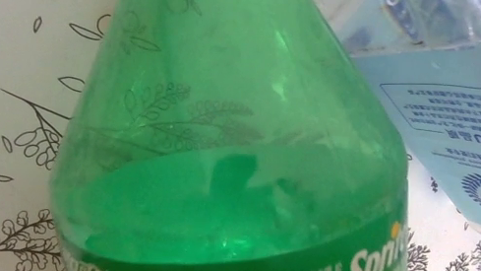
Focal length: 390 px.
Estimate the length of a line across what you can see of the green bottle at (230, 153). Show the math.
Physical size ≈ 5.9 cm
Opposite edges: (60, 153), (405, 153)
Size in the image = 405 - 60 = 345 px
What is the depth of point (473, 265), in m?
0.148
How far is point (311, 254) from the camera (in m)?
0.054
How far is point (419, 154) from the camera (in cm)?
10.9
